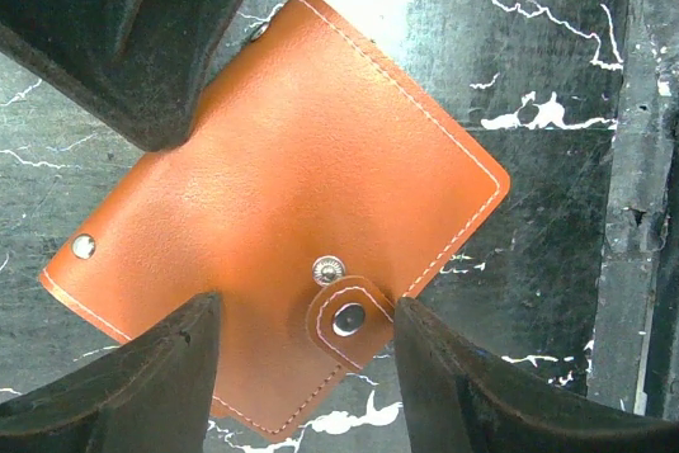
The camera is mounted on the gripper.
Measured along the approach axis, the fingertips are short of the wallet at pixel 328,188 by 21 millimeters.
